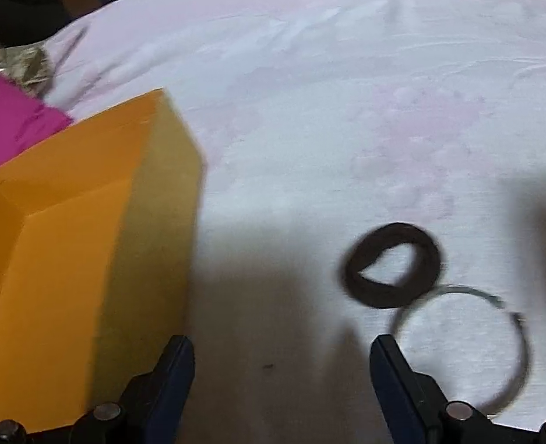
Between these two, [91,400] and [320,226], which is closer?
[91,400]

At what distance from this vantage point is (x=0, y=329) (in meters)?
0.209

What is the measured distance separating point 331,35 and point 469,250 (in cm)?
27.6

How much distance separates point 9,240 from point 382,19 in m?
0.434

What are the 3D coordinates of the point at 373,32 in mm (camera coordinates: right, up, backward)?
(100, 194, -318)

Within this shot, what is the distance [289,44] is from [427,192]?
24.8 centimetres

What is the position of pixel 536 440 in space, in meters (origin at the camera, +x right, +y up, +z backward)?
(0.063, -0.050, -0.055)

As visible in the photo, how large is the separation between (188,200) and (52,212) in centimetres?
15.4

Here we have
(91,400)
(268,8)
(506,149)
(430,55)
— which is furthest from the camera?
(268,8)

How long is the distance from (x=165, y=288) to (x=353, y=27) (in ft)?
1.072

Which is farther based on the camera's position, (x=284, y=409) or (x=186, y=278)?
(x=186, y=278)

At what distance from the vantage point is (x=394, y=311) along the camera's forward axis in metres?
0.148

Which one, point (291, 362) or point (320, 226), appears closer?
point (291, 362)

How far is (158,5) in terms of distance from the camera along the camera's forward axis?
1.548ft

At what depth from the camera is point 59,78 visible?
480 millimetres

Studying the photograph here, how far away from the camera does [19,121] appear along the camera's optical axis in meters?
0.380

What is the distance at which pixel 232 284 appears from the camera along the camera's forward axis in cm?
18.3

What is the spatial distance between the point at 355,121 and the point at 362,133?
14mm

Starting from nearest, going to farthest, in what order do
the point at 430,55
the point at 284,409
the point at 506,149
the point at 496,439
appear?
the point at 496,439, the point at 284,409, the point at 506,149, the point at 430,55

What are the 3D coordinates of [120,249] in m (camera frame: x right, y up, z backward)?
(-0.060, -0.010, -0.132)

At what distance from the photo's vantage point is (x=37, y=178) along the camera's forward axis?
0.798ft

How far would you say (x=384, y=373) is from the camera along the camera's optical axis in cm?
9.4

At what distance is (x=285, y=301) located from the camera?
168mm
